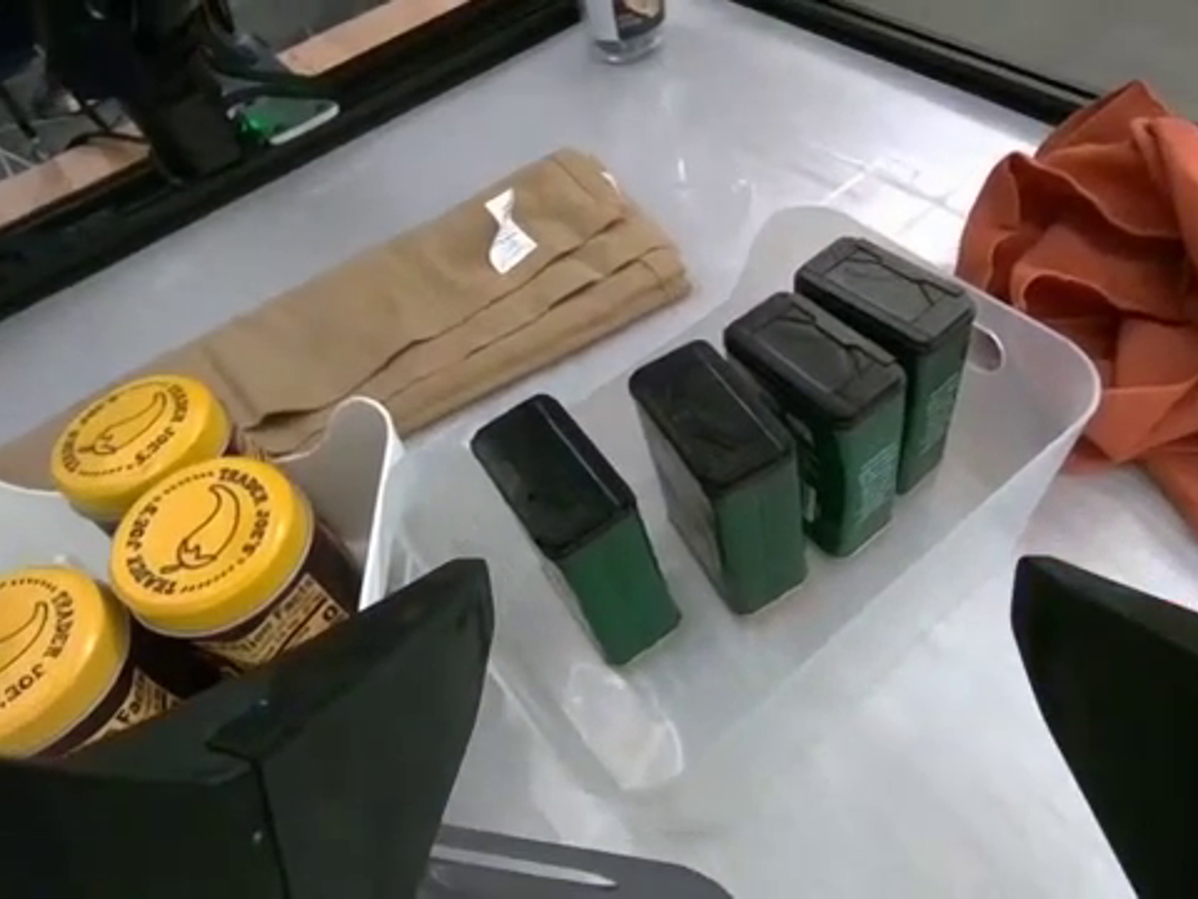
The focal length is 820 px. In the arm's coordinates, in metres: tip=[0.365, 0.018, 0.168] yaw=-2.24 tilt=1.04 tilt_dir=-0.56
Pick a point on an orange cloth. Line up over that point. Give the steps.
Orange cloth: at (1194, 300)
Going straight down, the gripper lands at: (815, 872)
Offset right in the picture ~ 0.162 m
Offset up in the picture ~ 0.183 m
Picture right, in the arm's axes = (cos(yaw), sin(yaw)) = (cos(-2.24), sin(-2.24)) = (-0.620, -0.784)
Picture up, in the arm's axes = (-sin(yaw), cos(yaw)) = (0.784, -0.620)
Move = offset right * picture right + offset up * picture up = 0.162 * (-0.620, -0.784) + 0.183 * (0.784, -0.620) = (0.043, -0.240) m
New position = tip + move = (0.365, 0.018) + (0.043, -0.240) = (0.408, -0.222) m
Distance to move = sqrt(0.043**2 + (-0.240)**2) = 0.244 m
Lined up already (within 0.02 m)? 0.244 >= 0.02, so no
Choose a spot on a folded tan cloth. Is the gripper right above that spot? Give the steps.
Folded tan cloth: at (457, 288)
Going straight down, the gripper lands at: (815, 872)
Offset right in the picture ~ -0.160 m
Offset up in the picture ~ 0.280 m
Picture right, in the arm's axes = (cos(yaw), sin(yaw)) = (cos(-2.24), sin(-2.24)) = (-0.620, -0.784)
Picture up, in the arm's axes = (-sin(yaw), cos(yaw)) = (0.784, -0.620)
Move = offset right * picture right + offset up * picture up = -0.160 * (-0.620, -0.784) + 0.280 * (0.784, -0.620) = (0.319, -0.048) m
New position = tip + move = (0.365, 0.018) + (0.319, -0.048) = (0.684, -0.030) m
Distance to move = sqrt(0.319**2 + (-0.048)**2) = 0.323 m
Lined up (within 0.02 m)? 0.323 >= 0.02, so no
